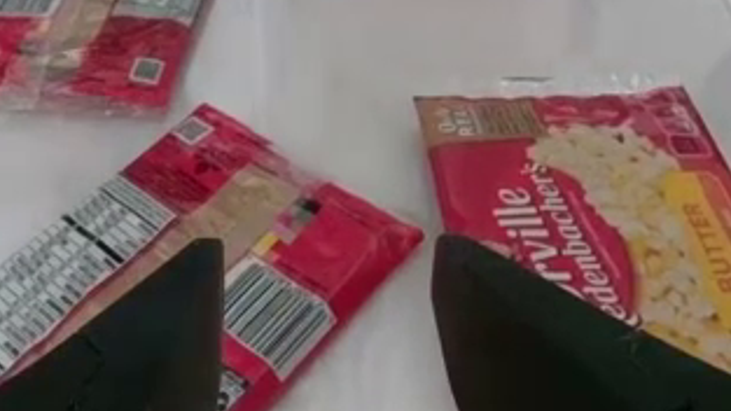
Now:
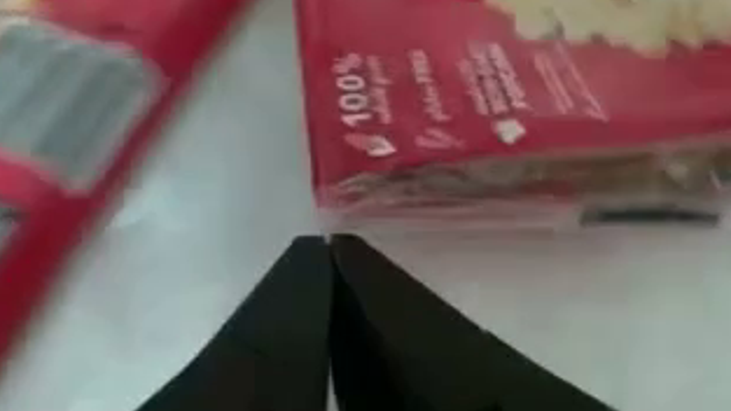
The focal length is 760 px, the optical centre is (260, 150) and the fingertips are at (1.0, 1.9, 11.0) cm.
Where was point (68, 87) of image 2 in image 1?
[283, 315]
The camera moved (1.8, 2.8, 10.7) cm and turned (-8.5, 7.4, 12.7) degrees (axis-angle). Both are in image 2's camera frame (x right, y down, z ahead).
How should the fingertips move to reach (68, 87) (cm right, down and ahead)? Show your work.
In image 1: (283, 315)
Lens distortion: small
With the camera's turn undone = (283, 315) rotated by (8.5, -7.4, -12.7) degrees = (209, 203)
Shift in x = 209 − 68 = 141 px
Pixels from centre = 209 − 260 = -51 px
Depth = (focal length × move right − pixels from centre × move ahead) / shift = (760 × 1.8 − (-51) × 10.7) / 141 = (1368 − (-545.7)) / 141 = 1913.7 / 141 = 13.6 cm
Right of the camera = (x − centre x) × depth / focal length = (68 − 260) × 13.6 / 760 = -3.4 cm
Down from the camera = (y − centre y) × depth / focal length = (87 − 150) × 13.6 / 760 = -1.1 cm
Offset = (right, down, depth) − fingertips = (-3.4, -1.1, 13.6) − (1.0, 1.9, 11.0) = (-4.4, -3.0, 2.6) cm
Between the fingers? no
